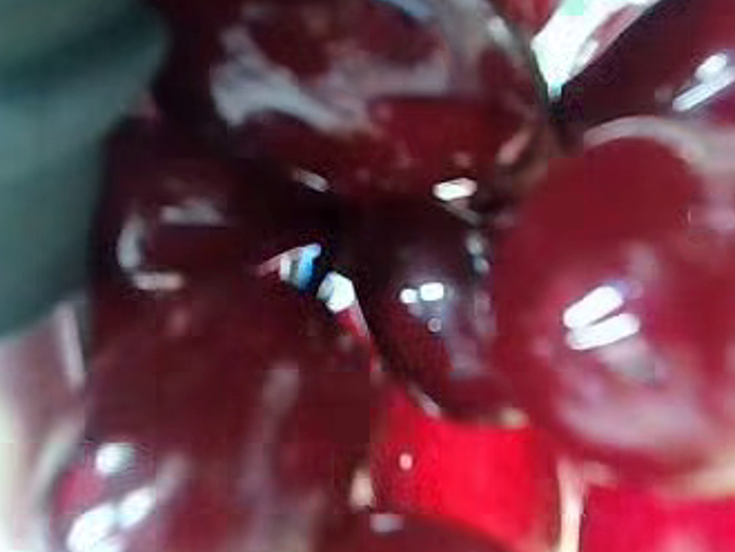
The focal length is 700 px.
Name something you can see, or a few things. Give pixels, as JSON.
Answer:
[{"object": "red berries", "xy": [475, 308]}]

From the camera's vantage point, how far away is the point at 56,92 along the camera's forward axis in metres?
0.05

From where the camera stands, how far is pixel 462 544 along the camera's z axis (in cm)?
8.2

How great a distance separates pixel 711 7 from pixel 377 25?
1.57 inches

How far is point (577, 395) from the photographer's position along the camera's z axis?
2.67 inches

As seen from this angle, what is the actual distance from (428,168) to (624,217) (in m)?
0.02

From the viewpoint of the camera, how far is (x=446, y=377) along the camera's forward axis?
8.0 cm

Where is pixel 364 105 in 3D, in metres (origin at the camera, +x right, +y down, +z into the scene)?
(0.000, -0.017, 0.068)

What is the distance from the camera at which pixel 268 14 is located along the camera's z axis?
0.220ft

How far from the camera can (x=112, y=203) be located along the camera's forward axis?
0.240 ft

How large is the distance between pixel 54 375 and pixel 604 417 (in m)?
0.05

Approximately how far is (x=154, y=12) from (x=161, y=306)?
3.0 cm

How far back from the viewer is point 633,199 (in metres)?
0.07

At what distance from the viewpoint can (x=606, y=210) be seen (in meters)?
0.07

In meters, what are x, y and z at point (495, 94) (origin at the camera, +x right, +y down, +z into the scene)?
(0.012, -0.018, 0.071)
